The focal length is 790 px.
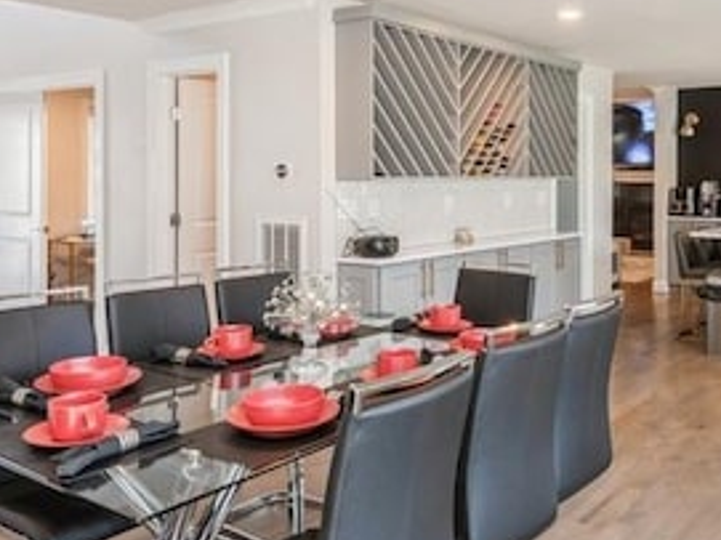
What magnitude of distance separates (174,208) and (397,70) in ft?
6.25

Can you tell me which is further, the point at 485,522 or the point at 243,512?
the point at 243,512

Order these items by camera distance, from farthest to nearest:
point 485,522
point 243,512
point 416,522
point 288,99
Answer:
1. point 288,99
2. point 243,512
3. point 485,522
4. point 416,522

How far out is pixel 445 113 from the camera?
5.56 m

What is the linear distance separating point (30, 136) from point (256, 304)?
4537 mm

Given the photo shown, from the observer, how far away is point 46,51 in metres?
6.76

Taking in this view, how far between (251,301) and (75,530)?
1477 millimetres

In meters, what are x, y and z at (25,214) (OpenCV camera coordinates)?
(-2.86, -0.53, 7.35)

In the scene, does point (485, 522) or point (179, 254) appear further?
point (179, 254)

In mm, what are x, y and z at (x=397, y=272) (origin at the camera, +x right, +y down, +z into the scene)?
(259, 1, 5049)

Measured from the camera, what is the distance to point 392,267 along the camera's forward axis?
4.99 m

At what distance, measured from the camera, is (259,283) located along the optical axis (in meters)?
3.71

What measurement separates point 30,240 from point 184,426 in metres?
5.65

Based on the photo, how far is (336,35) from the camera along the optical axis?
16.0 feet

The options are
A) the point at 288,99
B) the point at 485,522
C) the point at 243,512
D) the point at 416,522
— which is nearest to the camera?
the point at 416,522

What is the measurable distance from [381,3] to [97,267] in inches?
116

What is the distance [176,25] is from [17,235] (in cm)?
288

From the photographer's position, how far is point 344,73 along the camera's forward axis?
4874mm

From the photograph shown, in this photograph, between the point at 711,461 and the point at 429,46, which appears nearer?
the point at 711,461

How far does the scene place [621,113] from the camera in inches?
416

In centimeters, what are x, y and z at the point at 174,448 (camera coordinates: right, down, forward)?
(-44, 43, 208)

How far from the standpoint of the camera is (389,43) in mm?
4958

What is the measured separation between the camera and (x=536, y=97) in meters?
6.55
